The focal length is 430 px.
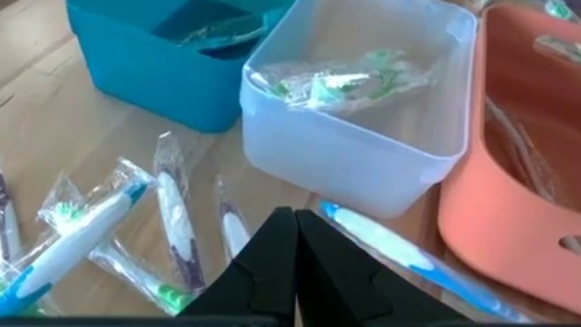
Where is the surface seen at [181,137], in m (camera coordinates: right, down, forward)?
(-0.074, -0.018, 0.286)

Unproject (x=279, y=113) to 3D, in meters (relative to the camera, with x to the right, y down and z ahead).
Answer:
(-0.007, -0.027, 0.236)

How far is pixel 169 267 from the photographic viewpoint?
21.7 cm

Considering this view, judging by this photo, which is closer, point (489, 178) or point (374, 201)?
point (489, 178)

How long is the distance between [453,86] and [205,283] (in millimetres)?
216

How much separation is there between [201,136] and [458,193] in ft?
0.530

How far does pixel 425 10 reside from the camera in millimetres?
359

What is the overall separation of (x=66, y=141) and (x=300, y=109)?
0.152 meters

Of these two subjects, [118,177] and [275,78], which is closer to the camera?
[118,177]

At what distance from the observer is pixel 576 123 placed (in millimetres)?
370

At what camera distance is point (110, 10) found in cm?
30.5

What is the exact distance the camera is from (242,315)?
58 mm

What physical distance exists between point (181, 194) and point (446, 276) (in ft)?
0.509

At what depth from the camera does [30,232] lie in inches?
8.52

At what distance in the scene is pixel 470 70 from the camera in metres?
0.281

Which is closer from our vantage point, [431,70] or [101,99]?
[101,99]

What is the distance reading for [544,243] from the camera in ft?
0.704

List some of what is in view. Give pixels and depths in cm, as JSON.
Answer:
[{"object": "loose toothbrushes", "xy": [76, 244], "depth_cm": 18.3}]
